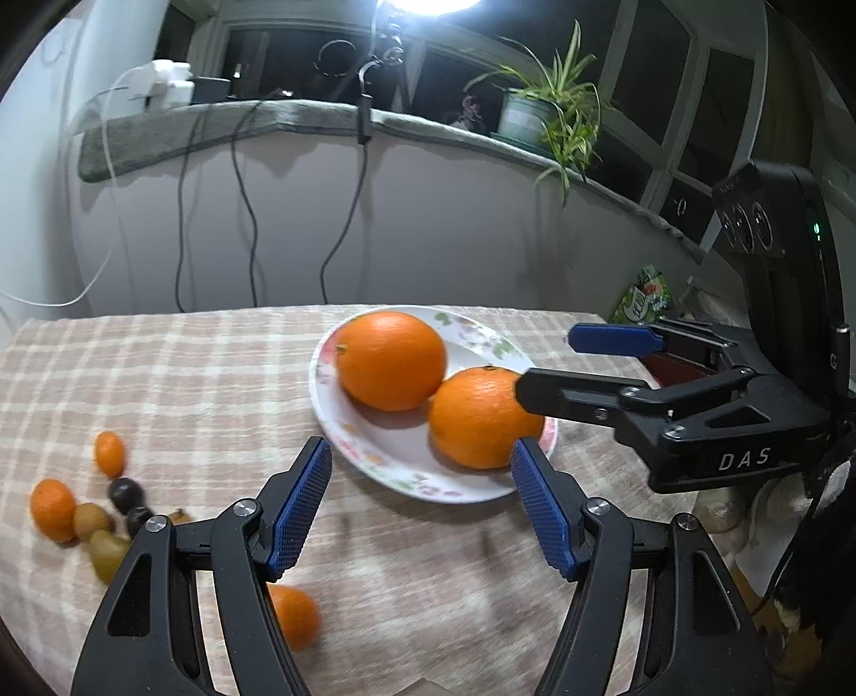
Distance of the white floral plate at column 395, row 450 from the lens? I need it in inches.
8.1 inches.
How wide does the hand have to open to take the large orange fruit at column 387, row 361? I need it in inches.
2.7 inches.
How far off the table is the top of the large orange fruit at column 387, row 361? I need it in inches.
2.7 inches.
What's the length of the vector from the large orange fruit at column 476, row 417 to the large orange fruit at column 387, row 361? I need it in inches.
2.4 inches.
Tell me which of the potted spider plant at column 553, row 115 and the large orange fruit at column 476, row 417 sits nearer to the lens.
The large orange fruit.
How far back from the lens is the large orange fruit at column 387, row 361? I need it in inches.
7.5 inches.
